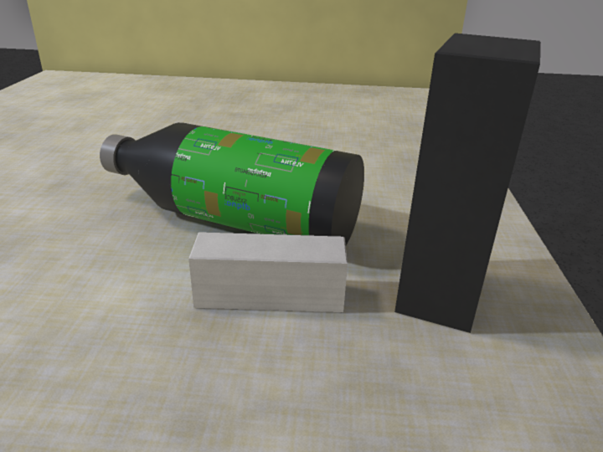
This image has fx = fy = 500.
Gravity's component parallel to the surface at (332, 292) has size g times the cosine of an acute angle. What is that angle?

0 degrees

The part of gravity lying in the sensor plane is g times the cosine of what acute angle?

30 degrees

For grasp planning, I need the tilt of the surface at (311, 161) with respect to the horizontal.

21 degrees

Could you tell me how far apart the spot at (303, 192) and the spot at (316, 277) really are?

2.3 inches

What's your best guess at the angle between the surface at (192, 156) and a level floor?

45 degrees

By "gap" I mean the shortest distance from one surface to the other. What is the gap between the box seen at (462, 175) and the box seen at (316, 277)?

1.2 inches

